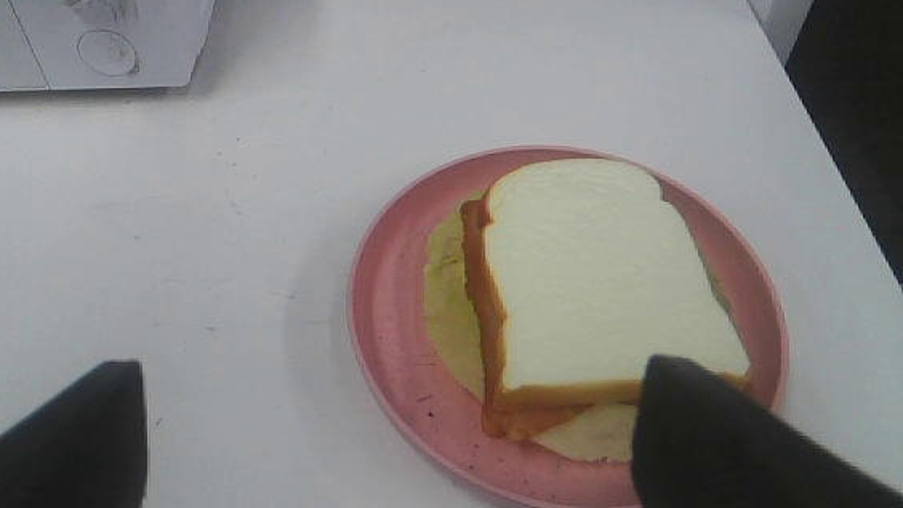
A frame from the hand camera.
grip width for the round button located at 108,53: 3.5 centimetres
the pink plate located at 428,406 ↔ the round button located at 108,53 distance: 30.1 centimetres
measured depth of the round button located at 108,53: 50.7 centimetres
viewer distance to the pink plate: 38.1 centimetres
